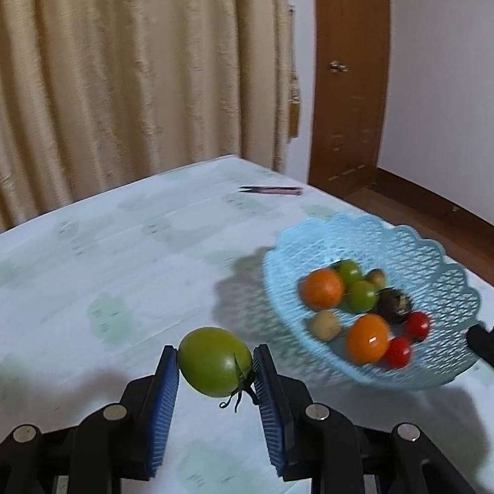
What's the green tomato's width? Don't use digits. -> three centimetres
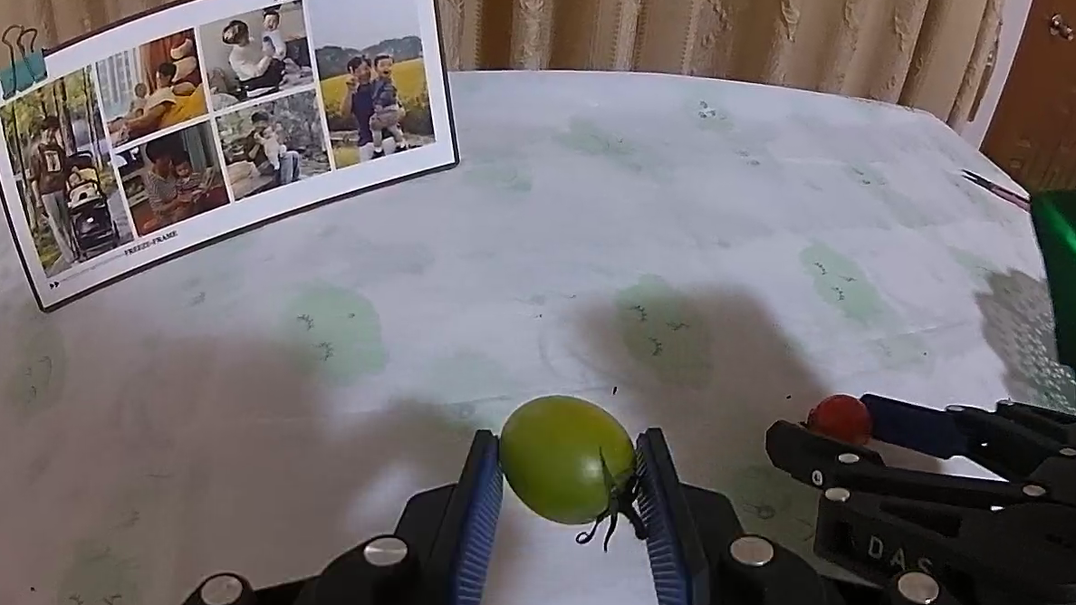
What's the oval green tomato's width? Don't use digits. -> three centimetres
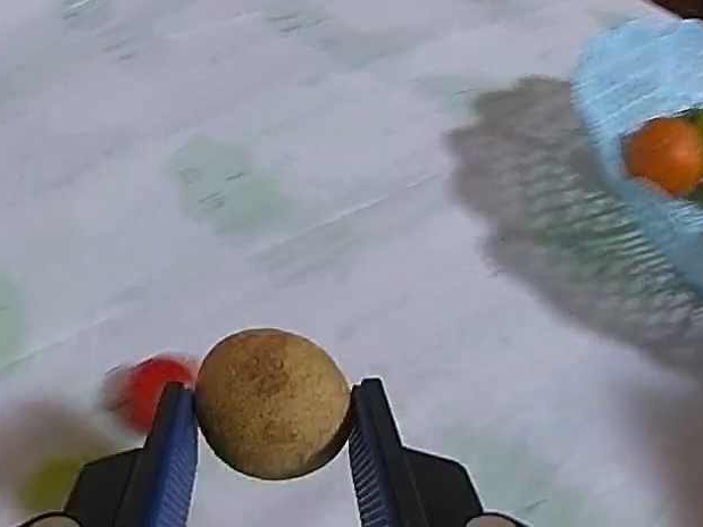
What's the round brown fruit's width? Don't use digits. -> three centimetres
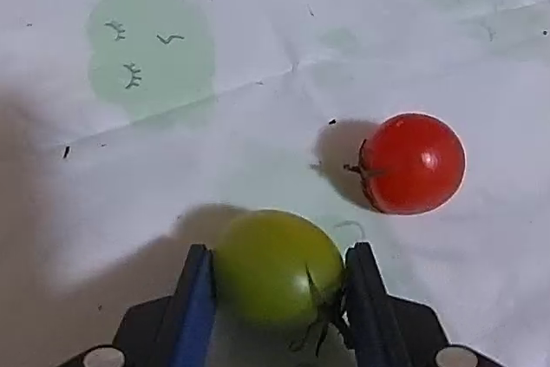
What's the red tomato at pixel (414, 163)'s width? Don't use digits. -> three centimetres
